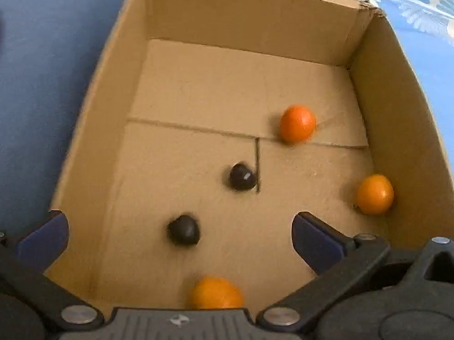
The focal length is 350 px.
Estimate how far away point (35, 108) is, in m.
0.241
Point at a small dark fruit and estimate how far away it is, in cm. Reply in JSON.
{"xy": [183, 230], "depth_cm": 26.4}
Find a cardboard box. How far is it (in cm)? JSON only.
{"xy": [206, 57], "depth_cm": 40.8}
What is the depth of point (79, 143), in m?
0.215
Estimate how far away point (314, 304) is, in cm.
6.3
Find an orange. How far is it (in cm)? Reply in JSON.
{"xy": [376, 192], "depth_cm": 27.6}
